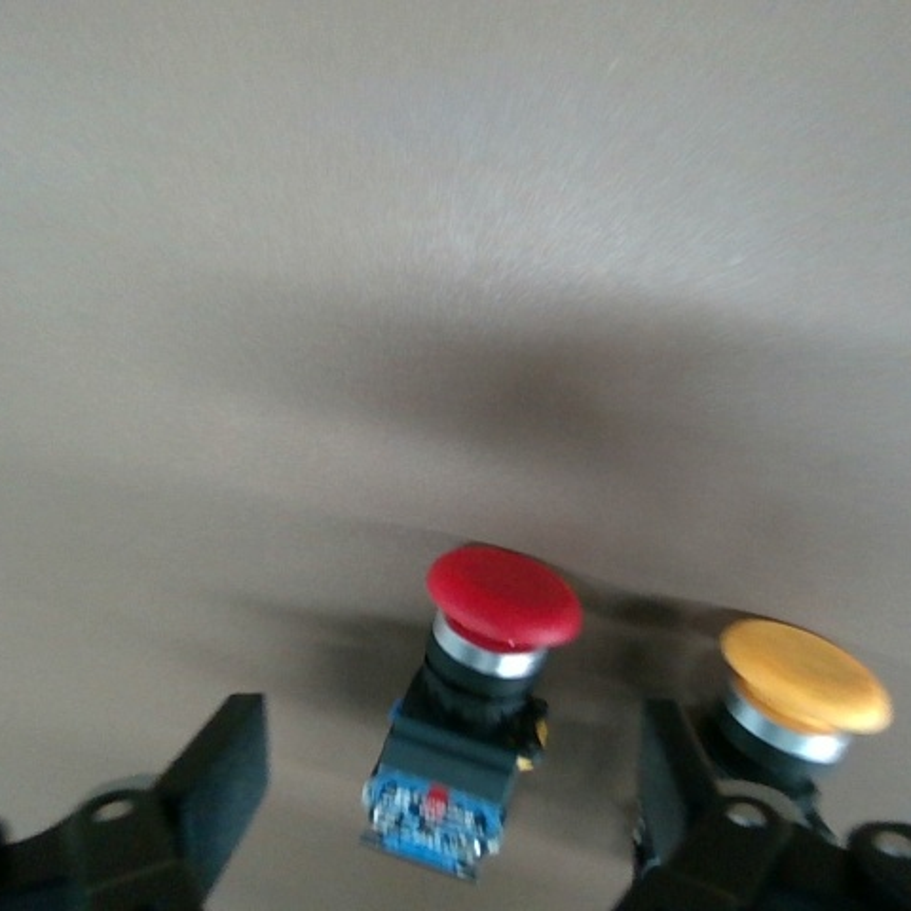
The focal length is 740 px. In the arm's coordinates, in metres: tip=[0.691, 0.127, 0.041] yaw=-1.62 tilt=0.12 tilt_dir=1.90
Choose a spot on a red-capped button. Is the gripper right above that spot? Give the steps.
Red-capped button: pixel (471, 731)
Going straight down, the gripper lands at: (466, 703)
Offset right in the picture ≈ 0.000 m
Offset up in the picture ≈ -0.008 m
Picture right, in the arm's axes = (cos(yaw), sin(yaw)) = (cos(-1.62), sin(-1.62)) = (-0.049, -0.999)
Picture up, in the arm's axes = (-sin(yaw), cos(yaw)) = (0.999, -0.049)
Move = offset right · picture right + offset up · picture up = 0.000 · (-0.049, -0.999) + (-0.008) · (0.999, -0.049) = (-0.008, 0.000) m
Target = tip + move = (0.691, 0.127) + (-0.008, 0.000) = (0.683, 0.127) m
Distance to move = √((-0.008)² + 0.000²) = 0.008 m
Lined up (within 0.02 m)? 0.008 < 0.02, so yes
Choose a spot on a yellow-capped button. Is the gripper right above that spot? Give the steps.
Yellow-capped button: pixel (798, 699)
Going straight down, the gripper lands at: (466, 703)
Offset right in the picture ≈ 0.076 m
Offset up in the picture ≈ 0.004 m
Picture right, in the arm's axes = (cos(yaw), sin(yaw)) = (cos(-1.62), sin(-1.62)) = (-0.049, -0.999)
Picture up, in the arm's axes = (-sin(yaw), cos(yaw)) = (0.999, -0.049)
Move = offset right · picture right + offset up · picture up = 0.076 · (-0.049, -0.999) + 0.004 · (0.999, -0.049) = (0.000, -0.076) m
Target = tip + move = (0.691, 0.127) + (0.000, -0.076) = (0.691, 0.051) m
Distance to move = √(0.000² + (-0.076)²) = 0.076 m
Lined up (within 0.02 m)? 0.076 ≥ 0.02, so no
